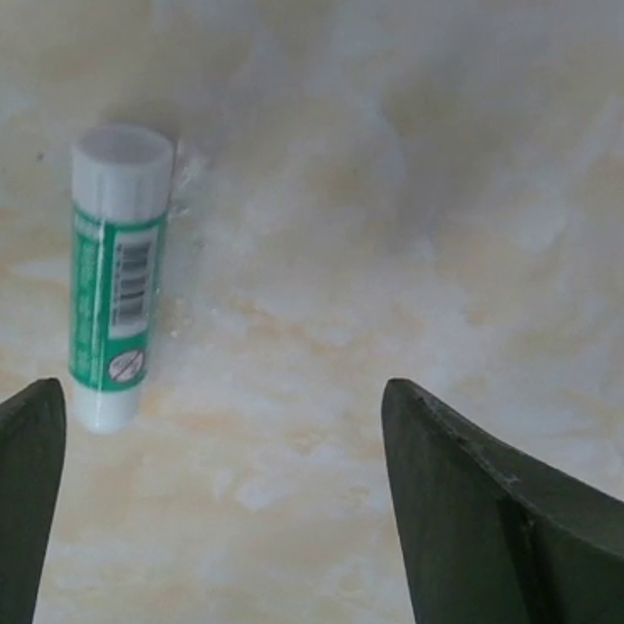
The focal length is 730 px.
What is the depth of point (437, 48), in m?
0.14
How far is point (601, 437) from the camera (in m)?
0.21
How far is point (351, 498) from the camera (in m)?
0.23
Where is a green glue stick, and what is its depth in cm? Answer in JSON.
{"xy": [120, 166], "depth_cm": 13.9}
